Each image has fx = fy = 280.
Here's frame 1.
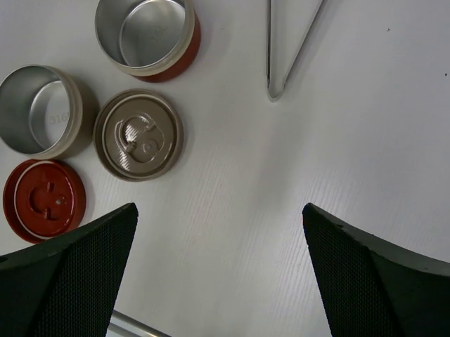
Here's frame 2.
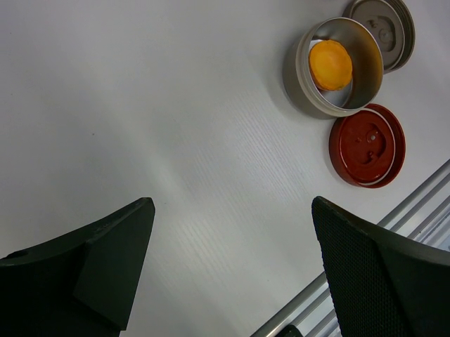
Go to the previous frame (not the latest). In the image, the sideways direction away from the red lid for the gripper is right.
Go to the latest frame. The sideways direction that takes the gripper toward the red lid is right.
